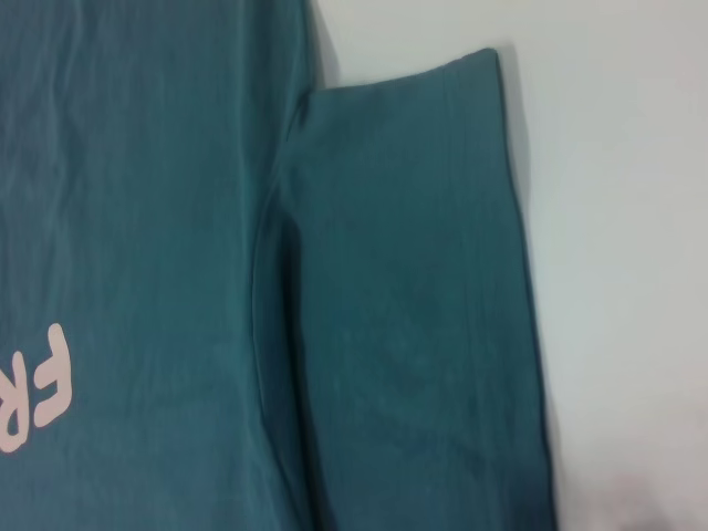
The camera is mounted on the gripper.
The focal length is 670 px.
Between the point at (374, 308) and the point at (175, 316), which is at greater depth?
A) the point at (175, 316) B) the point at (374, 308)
A
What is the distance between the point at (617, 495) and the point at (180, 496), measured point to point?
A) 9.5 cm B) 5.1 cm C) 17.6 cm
C
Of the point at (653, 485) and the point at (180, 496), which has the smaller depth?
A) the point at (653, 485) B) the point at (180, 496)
A
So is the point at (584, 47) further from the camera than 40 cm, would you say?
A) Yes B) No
B
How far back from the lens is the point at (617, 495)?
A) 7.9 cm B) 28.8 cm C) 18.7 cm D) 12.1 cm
C
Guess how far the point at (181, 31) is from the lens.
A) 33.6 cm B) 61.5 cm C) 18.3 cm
A
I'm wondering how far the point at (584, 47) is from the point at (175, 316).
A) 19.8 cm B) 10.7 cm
A
